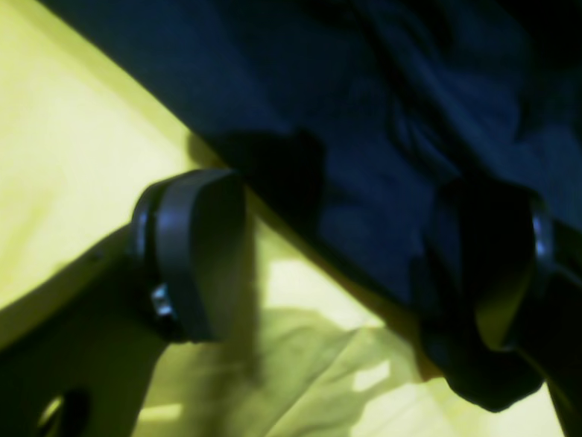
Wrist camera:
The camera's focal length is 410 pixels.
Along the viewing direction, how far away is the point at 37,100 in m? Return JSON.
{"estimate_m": 0.118}
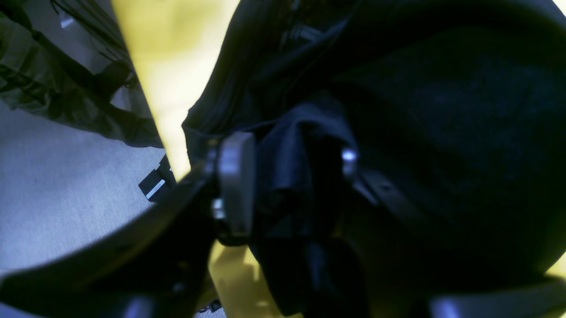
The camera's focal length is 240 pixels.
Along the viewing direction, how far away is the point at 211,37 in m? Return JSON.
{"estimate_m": 0.226}
